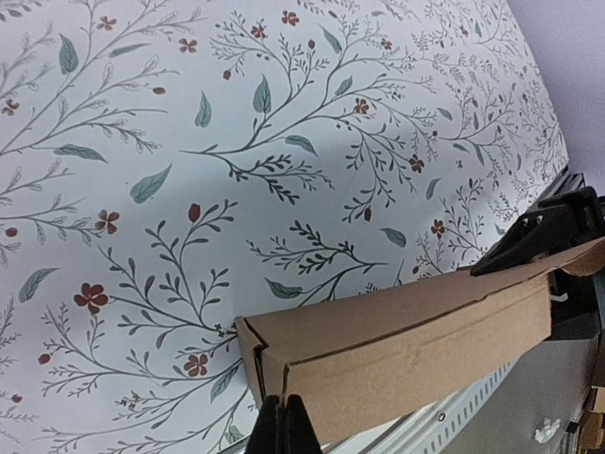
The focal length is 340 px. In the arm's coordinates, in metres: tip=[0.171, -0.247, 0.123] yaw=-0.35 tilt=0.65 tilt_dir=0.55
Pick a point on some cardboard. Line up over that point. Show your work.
Cardboard: at (366, 359)
Where the gripper would land: (198, 329)
Offset right in the image ≈ 0.045 m
Offset up in the image ≈ 0.004 m
Image right, in the arm's axes = (cos(yaw), sin(yaw)) = (cos(-0.35), sin(-0.35)) = (0.939, -0.343)
Image up, in the arm's axes = (-sin(yaw), cos(yaw)) = (0.343, 0.939)
Move = offset right × image right + offset up × image up = 0.045 × (0.939, -0.343) + 0.004 × (0.343, 0.939) = (0.044, -0.012) m
Target = tip + move = (0.171, -0.247) + (0.044, -0.012) = (0.215, -0.259) m
Length of the move = √(0.044² + (-0.012)²) = 0.046 m
Lined up before the move (within 0.02 m)? 0.046 ≥ 0.02, so no
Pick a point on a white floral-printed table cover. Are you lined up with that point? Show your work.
White floral-printed table cover: at (186, 165)
Where the gripper would land: (198, 329)
Offset right in the image ≈ -0.010 m
Offset up in the image ≈ 0.102 m
Image right, in the arm's axes = (cos(yaw), sin(yaw)) = (cos(-0.35), sin(-0.35)) = (0.939, -0.343)
Image up, in the arm's axes = (-sin(yaw), cos(yaw)) = (0.343, 0.939)
Move = offset right × image right + offset up × image up = -0.010 × (0.939, -0.343) + 0.102 × (0.343, 0.939) = (0.026, 0.099) m
Target = tip + move = (0.171, -0.247) + (0.026, 0.099) = (0.197, -0.148) m
Length of the move = √(0.026² + 0.099²) = 0.102 m
Lined up (within 0.02 m)? 0.102 ≥ 0.02, so no
